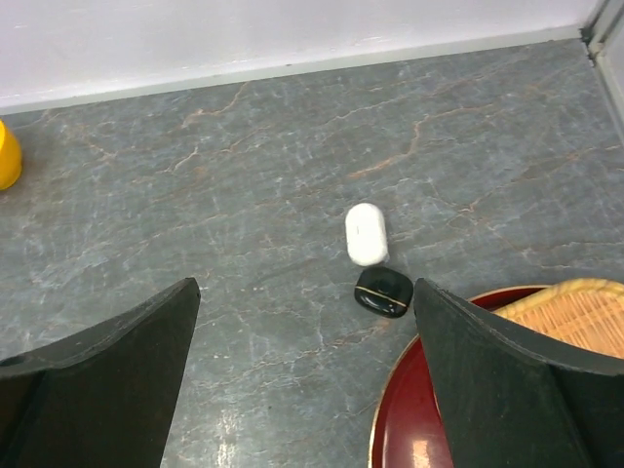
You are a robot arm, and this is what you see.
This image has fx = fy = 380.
What depth does the camera see the dark red plate at? Use a full sentence. The range from the camera to the dark red plate is 32 centimeters.
How long is the white pill-shaped capsule please? Use a full sentence. At its longest, the white pill-shaped capsule measures roughly 7 centimeters.
how wide the white pill-shaped capsule is? Tell me briefly. The white pill-shaped capsule has a width of 4 centimeters.
How do the grey marbled tabletop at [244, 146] and the white pill-shaped capsule compare, which is closer to the camera? Use a full sentence. In this photo, of the grey marbled tabletop and the white pill-shaped capsule, the one closer to the camera is the white pill-shaped capsule.
Calculate the distance from the white pill-shaped capsule at [367, 234] to the dark red plate at [390, 430]. Use a full sentence. Measured point to point, the white pill-shaped capsule and the dark red plate are 18 centimeters apart.
